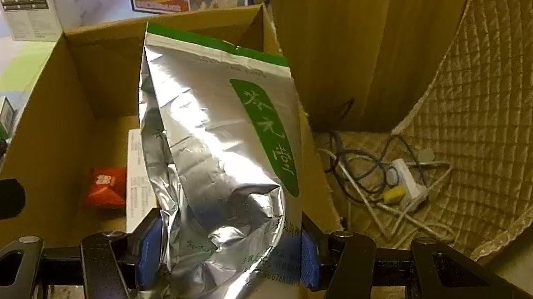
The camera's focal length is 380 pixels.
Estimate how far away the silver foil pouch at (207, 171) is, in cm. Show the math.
Real size ≈ 5.1 cm
Opposite edges: (148, 173), (299, 170)
Size in pixels = √((299 − 148)² + (173 − 170)²) = 151 px
Depth = focal length × real size / size in pixels = 380 × 5.1 / 151 = 12.8 cm
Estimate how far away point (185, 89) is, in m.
0.133
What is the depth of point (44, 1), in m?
0.525
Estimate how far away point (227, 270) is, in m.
0.108
